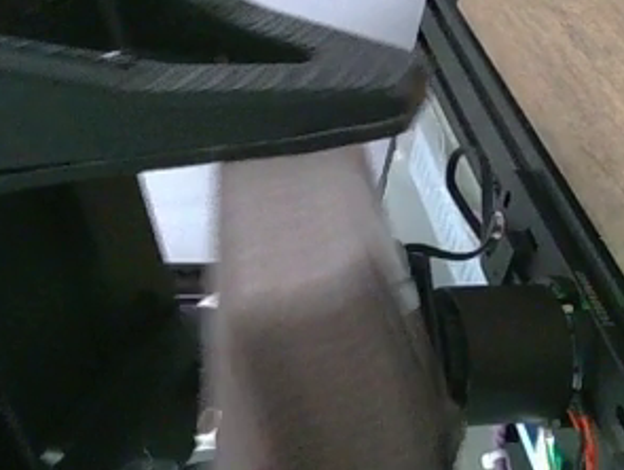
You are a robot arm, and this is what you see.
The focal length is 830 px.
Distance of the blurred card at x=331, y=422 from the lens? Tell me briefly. Depth: 3.1 inches.
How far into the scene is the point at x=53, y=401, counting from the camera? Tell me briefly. 6.1 inches from the camera.
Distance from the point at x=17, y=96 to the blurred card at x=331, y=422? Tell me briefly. Roughly 2.1 inches.
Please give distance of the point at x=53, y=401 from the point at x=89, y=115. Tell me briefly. approx 2.9 inches
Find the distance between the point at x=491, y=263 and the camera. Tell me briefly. Approximately 17.6 inches.
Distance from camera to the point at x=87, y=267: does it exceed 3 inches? yep
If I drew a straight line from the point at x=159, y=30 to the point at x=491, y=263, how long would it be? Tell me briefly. Best guess: 13.5 inches.
